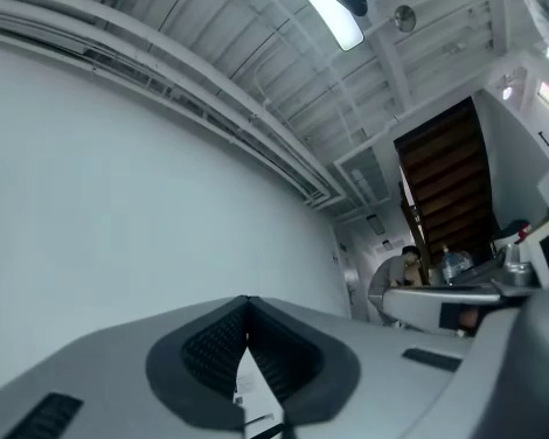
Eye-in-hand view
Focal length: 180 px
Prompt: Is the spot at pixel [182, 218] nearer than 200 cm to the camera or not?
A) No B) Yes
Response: B

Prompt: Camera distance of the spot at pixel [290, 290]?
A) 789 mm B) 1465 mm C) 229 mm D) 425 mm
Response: B

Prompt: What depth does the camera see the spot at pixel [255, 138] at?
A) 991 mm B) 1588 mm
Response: B

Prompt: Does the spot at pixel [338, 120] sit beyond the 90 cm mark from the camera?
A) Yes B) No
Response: A

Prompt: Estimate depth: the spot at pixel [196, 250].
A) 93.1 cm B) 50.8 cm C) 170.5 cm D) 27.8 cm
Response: A

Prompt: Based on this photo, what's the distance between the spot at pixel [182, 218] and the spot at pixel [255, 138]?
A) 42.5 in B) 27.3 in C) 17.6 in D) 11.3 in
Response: A

